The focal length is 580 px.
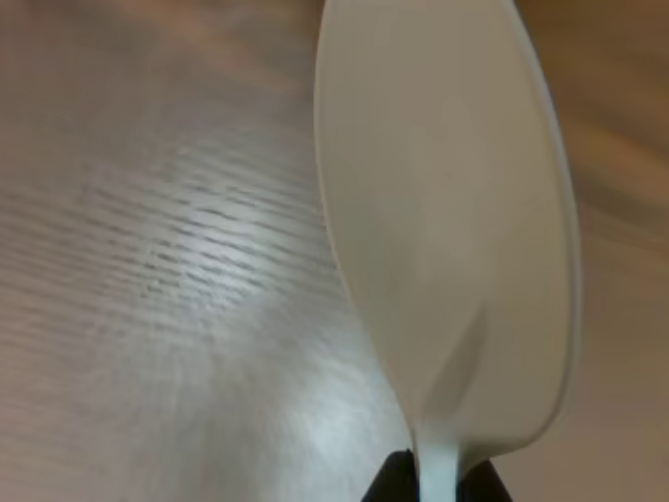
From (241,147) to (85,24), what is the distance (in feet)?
0.135

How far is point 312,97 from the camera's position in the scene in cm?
14.3

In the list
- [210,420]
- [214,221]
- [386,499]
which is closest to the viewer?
[386,499]

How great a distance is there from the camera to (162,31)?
5.50 inches

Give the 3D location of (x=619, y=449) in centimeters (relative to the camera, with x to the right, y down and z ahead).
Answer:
(9.8, 6.9, 18.6)

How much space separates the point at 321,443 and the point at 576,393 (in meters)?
0.084

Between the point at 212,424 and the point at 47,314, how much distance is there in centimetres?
5.5

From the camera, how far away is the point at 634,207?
0.151 m

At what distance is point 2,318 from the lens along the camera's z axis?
171mm

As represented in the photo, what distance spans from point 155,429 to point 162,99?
99mm

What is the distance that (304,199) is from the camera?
15.4 cm

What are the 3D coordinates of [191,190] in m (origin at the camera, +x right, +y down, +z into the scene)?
(-0.035, -0.015, 0.154)

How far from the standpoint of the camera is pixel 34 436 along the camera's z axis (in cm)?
18.7

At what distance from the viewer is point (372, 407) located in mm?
180

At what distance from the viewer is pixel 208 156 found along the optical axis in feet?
0.495

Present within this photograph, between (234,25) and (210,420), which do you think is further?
(210,420)

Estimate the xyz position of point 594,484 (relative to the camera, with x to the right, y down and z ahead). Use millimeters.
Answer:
(93, 84, 193)

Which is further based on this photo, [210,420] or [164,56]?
[210,420]

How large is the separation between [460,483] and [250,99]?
0.337ft

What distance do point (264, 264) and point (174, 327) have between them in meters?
0.032

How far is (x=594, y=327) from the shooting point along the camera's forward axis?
16.7 centimetres

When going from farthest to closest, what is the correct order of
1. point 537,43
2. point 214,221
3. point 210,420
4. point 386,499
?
point 210,420, point 214,221, point 537,43, point 386,499
